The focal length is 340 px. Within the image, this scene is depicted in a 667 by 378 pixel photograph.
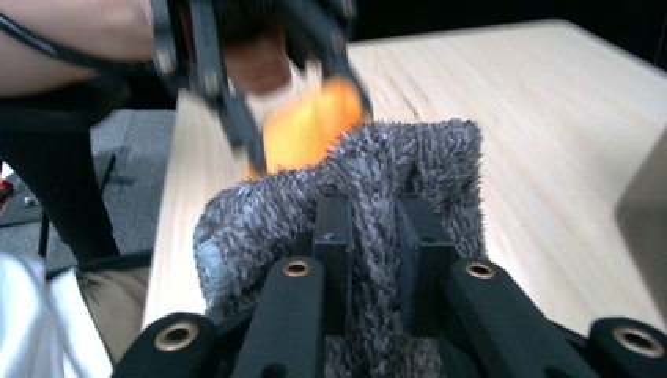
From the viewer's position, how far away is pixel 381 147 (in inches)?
3.74

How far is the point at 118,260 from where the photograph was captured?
45.6 cm

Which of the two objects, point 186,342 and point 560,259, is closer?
point 186,342

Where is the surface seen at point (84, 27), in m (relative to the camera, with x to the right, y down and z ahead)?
(-0.205, -0.133, 0.280)

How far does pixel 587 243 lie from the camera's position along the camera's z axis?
0.850ft

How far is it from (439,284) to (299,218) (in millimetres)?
39

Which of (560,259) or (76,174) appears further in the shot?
(76,174)

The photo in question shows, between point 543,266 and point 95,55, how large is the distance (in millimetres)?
400

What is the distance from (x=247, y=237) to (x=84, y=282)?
34.7cm

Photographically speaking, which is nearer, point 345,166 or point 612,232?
point 345,166

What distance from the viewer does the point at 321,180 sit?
3.75 inches

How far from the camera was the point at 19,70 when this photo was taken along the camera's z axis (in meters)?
0.29

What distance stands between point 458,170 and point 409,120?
29.2cm

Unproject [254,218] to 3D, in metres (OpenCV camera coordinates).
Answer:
(-0.021, 0.008, 0.089)

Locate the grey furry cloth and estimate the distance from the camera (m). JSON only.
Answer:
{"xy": [394, 172], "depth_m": 0.093}

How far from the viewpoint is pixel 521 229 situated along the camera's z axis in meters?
0.27

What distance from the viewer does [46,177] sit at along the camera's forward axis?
1.260 feet

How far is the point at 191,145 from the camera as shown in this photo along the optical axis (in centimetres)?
35.2
